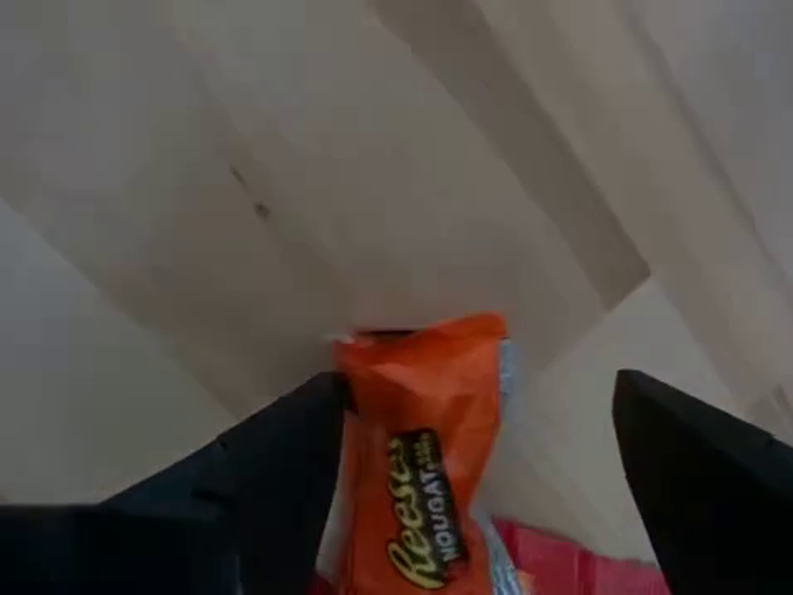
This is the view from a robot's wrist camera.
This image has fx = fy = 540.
left/right + up/down from the gripper axis to the orange candy at (362, 447)
Answer:
Left: 0.8 inches; down: 0.3 inches
